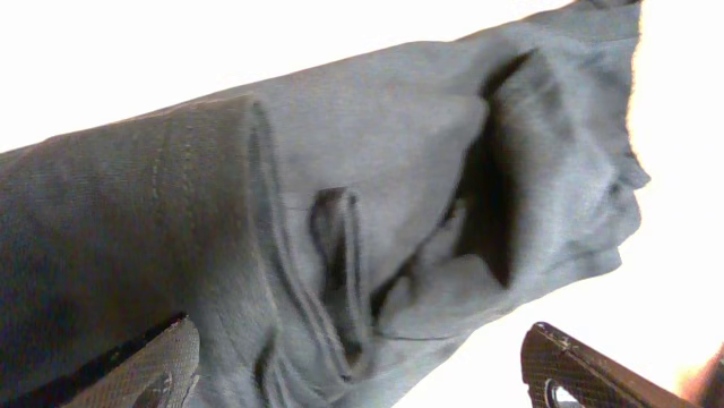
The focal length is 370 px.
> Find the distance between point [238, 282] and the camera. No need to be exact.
102 millimeters
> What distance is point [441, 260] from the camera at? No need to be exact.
169 millimeters
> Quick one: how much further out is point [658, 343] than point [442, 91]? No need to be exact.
153 millimeters
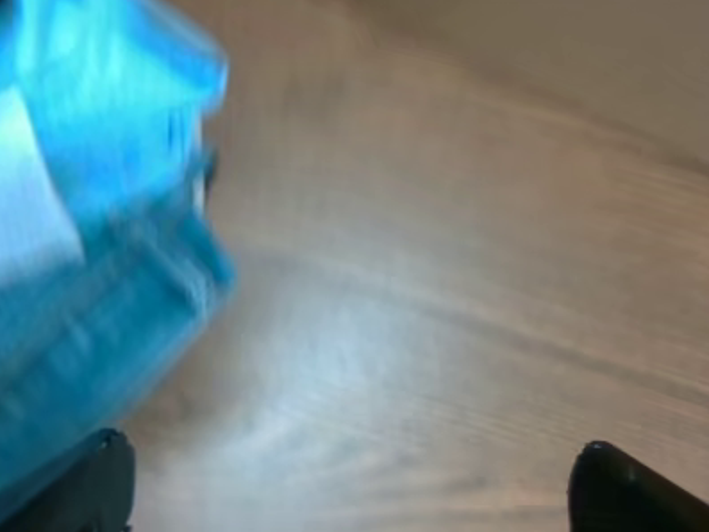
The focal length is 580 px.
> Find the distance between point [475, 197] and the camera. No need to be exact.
362 millimeters
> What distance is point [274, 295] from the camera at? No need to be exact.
321 millimeters
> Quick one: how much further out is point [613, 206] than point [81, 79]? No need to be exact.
218 millimeters
